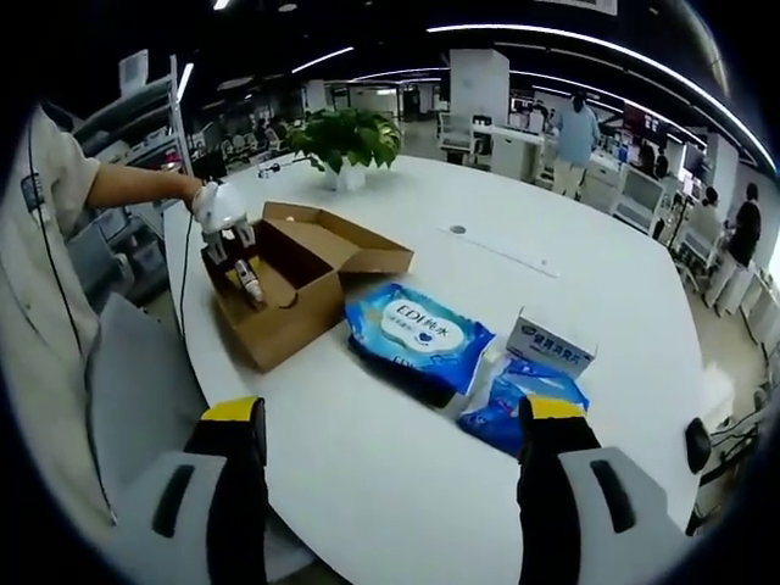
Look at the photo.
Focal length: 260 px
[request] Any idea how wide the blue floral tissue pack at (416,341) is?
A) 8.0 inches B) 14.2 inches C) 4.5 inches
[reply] C) 4.5 inches
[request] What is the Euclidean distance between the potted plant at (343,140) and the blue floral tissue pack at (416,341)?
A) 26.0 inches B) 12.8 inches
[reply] A) 26.0 inches
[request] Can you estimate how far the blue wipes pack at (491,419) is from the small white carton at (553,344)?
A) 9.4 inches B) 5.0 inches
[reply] B) 5.0 inches
